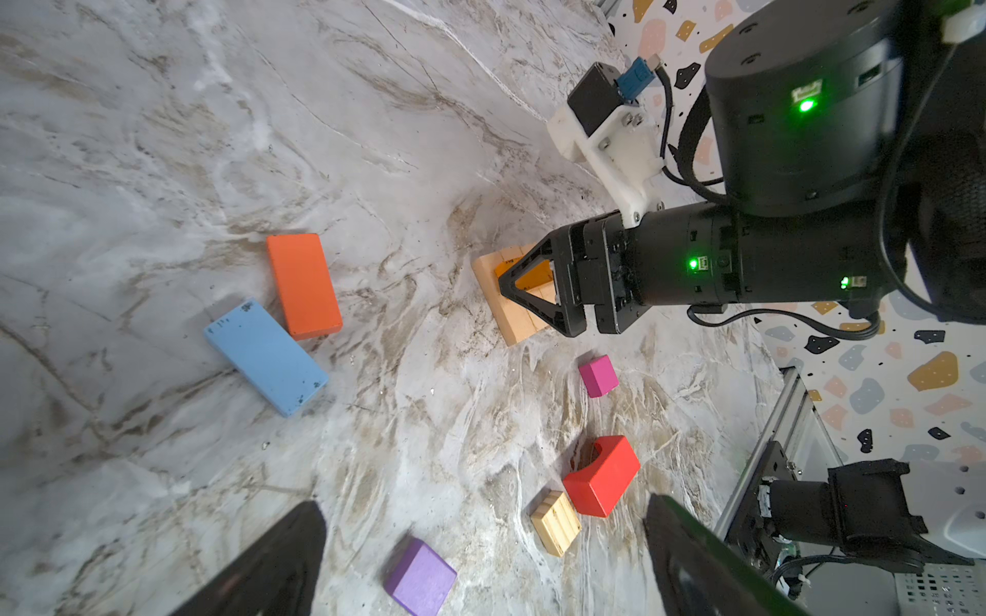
[request] From the camera's view, which of right or left makes the statement 'the orange block at (313, 315) lies to the ___ of the magenta block at (597, 373)' true?
[reply] Left
[request] Suppose the purple cube at (422, 578) stays put and the magenta block at (597, 373) gets nudged toward it. Seen from the camera, does the magenta block at (597, 373) slide right or left?
[reply] Left
[request] A gripper starting at the camera moves straight at a fixed speed. Which of the magenta block at (597, 373) or the purple cube at (422, 578) takes more time to reach?
[reply] The magenta block
[request] Which side of the orange block at (313, 315) do I nudge, right or left, so it ends up farther from the middle of the image?
[reply] Right
[request] If you read the image row by row starting at the bottom edge, which of the purple cube at (422, 578) or the magenta block at (597, 373) comes up first?
[reply] The purple cube
[request] Leaving out the nearer of the orange block at (313, 315) and the magenta block at (597, 373) to the camera, is the orange block at (313, 315) the one left?
[reply] No
